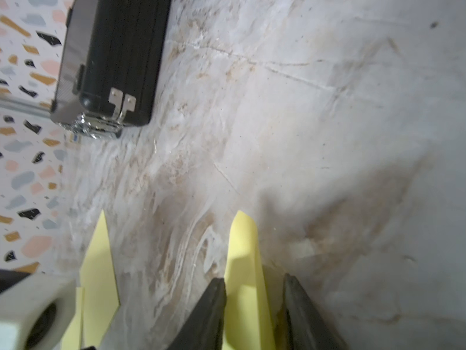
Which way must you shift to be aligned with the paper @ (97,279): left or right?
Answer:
The answer is left.
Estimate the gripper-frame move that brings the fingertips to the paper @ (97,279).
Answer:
Shift 22.7 centimeters left, 16.3 centimeters down and 12.6 centimeters forward.
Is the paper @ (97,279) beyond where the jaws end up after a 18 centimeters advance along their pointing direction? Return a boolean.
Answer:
False
